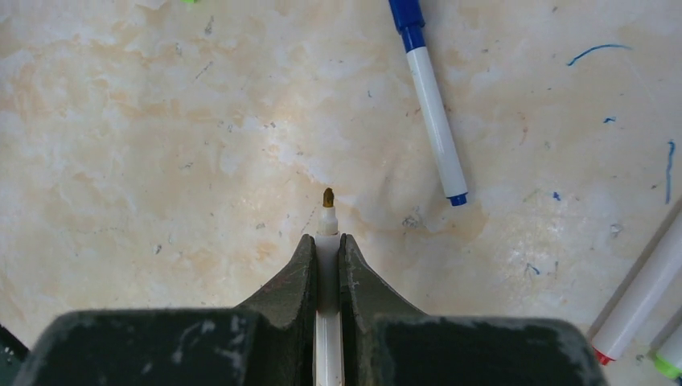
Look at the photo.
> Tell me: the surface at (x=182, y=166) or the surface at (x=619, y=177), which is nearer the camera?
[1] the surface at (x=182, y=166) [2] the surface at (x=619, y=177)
2
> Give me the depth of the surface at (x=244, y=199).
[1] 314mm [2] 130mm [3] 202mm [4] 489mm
3
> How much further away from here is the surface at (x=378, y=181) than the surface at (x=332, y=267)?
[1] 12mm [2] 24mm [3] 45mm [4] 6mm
3
